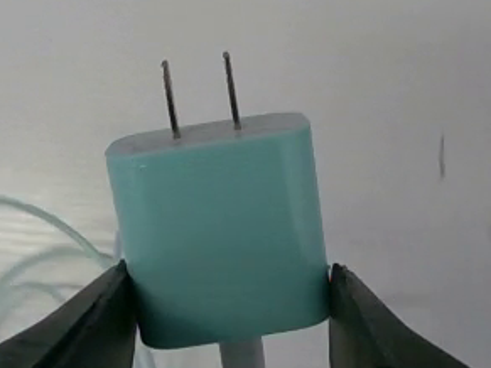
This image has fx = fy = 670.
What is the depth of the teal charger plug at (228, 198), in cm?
13.4
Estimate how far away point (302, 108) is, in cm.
36.3
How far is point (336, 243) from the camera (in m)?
0.359
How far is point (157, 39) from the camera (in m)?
0.360
